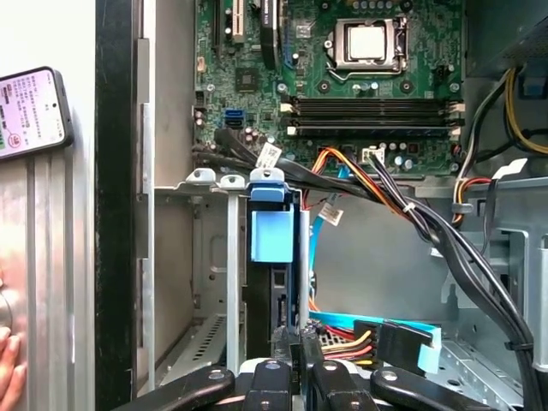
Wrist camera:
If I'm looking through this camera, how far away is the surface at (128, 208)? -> 158 mm
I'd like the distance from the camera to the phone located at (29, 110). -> 326 mm
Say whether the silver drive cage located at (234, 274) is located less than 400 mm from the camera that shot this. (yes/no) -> yes
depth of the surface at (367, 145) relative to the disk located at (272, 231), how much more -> 129 mm
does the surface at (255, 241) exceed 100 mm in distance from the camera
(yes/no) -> yes
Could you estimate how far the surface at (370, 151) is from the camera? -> 287 mm
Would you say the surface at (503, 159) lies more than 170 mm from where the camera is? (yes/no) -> yes
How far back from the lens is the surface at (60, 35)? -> 335 mm
